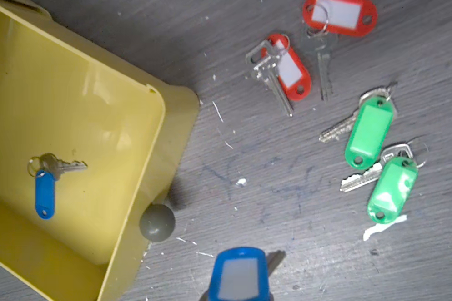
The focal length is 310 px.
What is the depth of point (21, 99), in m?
0.293
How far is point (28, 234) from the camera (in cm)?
30.5
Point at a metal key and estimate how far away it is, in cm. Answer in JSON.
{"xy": [333, 132], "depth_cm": 22.3}
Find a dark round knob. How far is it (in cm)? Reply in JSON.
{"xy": [158, 218], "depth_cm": 23.8}
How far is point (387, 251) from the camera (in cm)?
23.0
